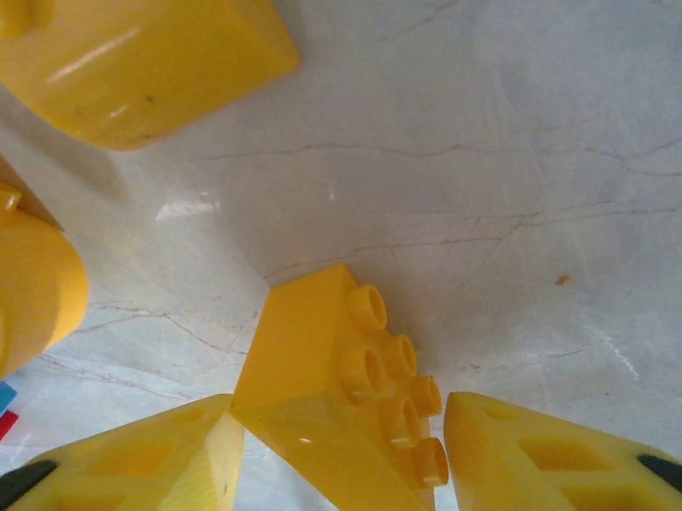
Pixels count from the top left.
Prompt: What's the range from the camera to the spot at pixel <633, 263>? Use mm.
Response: In this image, the depth of the spot at pixel <633, 263> is roughly 80 mm.

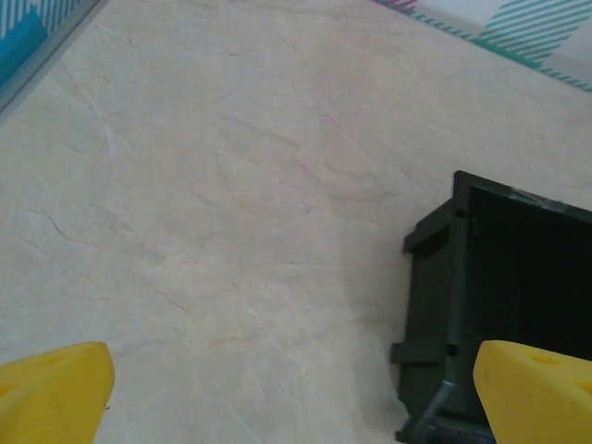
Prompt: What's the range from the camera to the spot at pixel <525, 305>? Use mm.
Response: In this image, the depth of the spot at pixel <525, 305> is roughly 298 mm.

